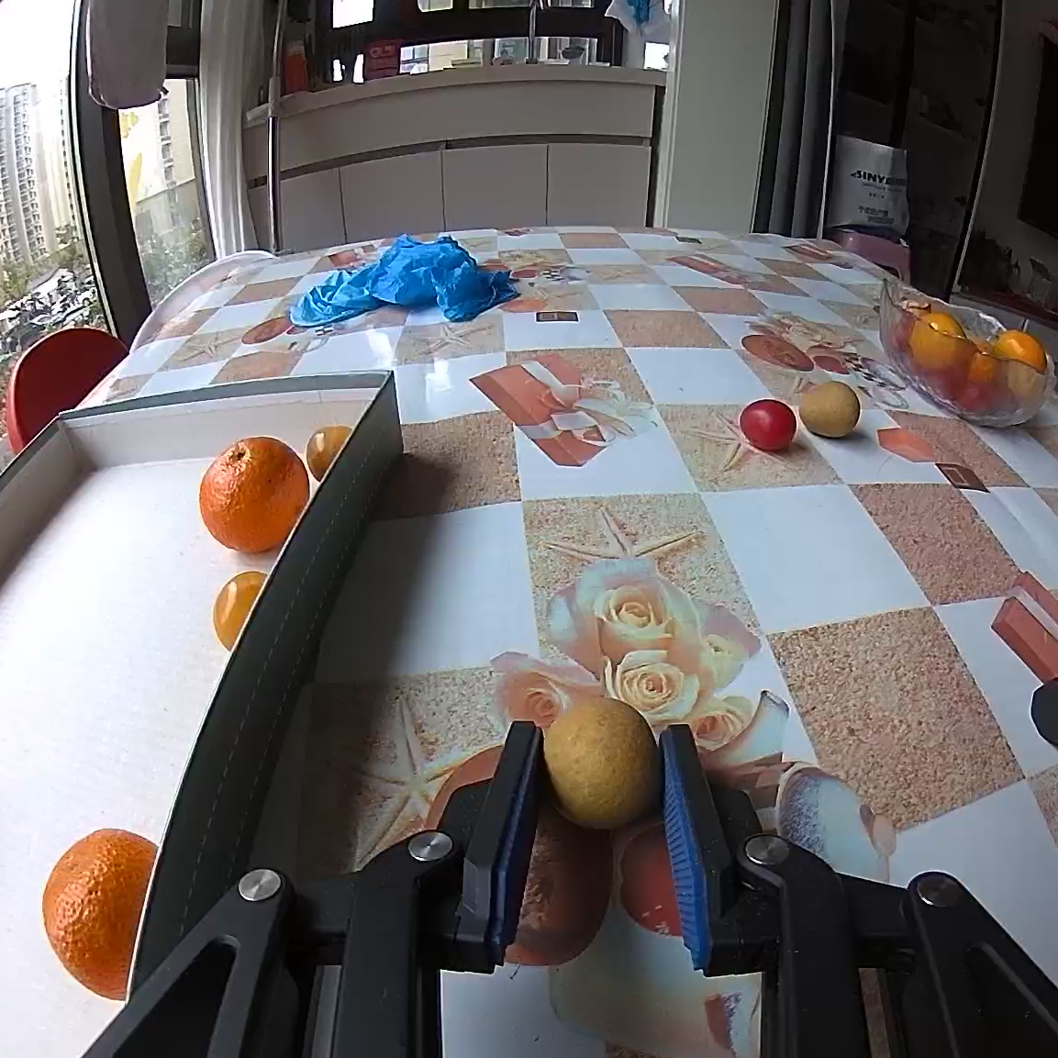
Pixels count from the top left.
Input: Looking from the camera, where would a wedge on the red tomato located at <767, 422> stop it from drifting sideways into the tan round fruit located at <604, 765>, left or right?
Output: Left.
Input: To wedge a folded napkin into the gap between the tan round fruit located at <604, 765> and the red tomato located at <767, 422>, which side of the red tomato located at <767, 422> should it go against, from the camera's view: right or left?
Output: Left.
Input: If the only one of the tan round fruit located at <604, 765> and the red tomato located at <767, 422> left unmoved is the one nearest the lens, is the red tomato located at <767, 422> left unmoved?
Output: No.
Input: A robot ignoring depth compares the image sizes of the red tomato located at <767, 422> and the tan round fruit located at <604, 765>. Would it underestimate or overestimate the true size of the red tomato located at <767, 422> relative to the tan round fruit located at <604, 765>?
Output: Underestimate.
